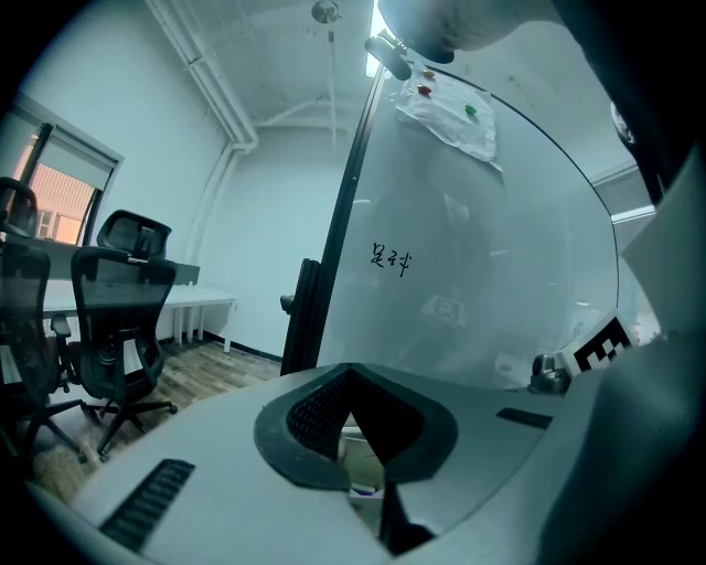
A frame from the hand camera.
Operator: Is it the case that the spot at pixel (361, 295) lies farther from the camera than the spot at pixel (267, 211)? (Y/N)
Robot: N
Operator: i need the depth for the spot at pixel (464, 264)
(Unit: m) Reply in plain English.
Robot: Roughly 0.184 meters from the viewpoint.
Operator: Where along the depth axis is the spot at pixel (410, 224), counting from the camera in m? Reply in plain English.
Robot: Roughly 0.186 meters.
